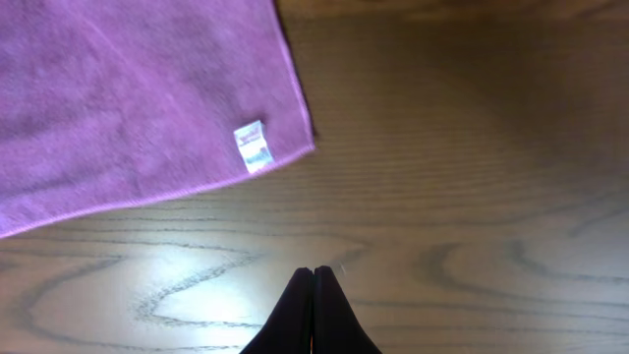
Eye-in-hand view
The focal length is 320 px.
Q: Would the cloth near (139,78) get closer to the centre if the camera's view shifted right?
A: no
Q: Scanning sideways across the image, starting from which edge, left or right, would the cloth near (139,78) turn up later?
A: right
